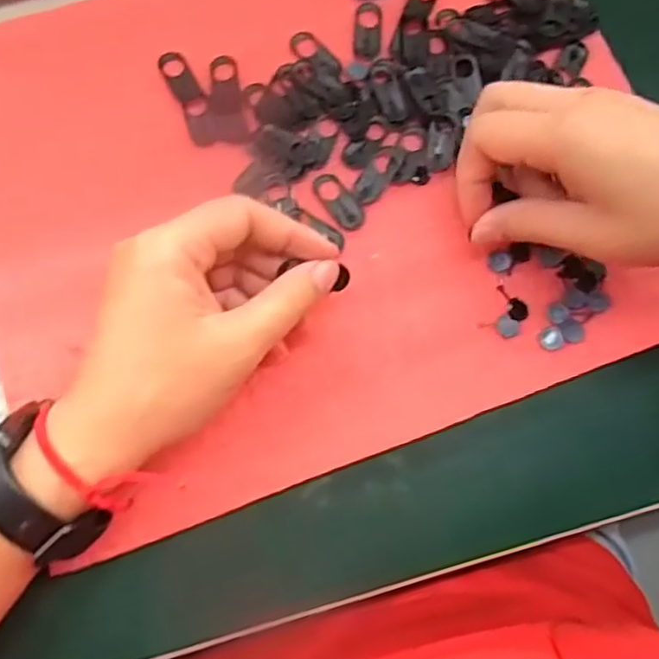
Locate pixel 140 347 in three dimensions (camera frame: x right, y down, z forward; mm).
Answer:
(-67, 6, 239)

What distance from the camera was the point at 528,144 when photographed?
27.0 cm

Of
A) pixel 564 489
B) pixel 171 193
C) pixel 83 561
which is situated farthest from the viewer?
pixel 564 489

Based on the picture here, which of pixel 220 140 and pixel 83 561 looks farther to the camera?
pixel 220 140

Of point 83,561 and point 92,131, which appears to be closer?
point 83,561

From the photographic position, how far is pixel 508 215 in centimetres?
29.6

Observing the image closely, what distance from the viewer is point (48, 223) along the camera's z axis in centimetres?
31.6

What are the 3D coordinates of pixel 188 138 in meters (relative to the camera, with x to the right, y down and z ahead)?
(-0.070, -0.095, 0.326)

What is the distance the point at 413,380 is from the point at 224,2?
0.216 meters

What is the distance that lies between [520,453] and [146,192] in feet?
0.772

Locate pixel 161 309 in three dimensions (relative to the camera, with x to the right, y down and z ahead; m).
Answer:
(-0.060, -0.008, 0.240)

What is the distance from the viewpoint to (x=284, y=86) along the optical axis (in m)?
0.330

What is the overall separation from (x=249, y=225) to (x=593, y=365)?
17.3 cm

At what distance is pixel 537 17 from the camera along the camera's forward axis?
13.56 inches

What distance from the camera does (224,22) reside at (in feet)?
1.100

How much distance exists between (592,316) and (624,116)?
4.07 inches

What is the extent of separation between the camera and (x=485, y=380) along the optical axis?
1.021 ft

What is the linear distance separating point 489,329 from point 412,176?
0.084 meters

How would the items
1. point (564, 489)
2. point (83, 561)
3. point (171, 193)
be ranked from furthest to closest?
point (564, 489) → point (171, 193) → point (83, 561)

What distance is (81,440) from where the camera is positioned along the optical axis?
24.1 centimetres

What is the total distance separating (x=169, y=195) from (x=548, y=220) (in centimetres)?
17.6

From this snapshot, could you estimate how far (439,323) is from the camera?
1.047 feet
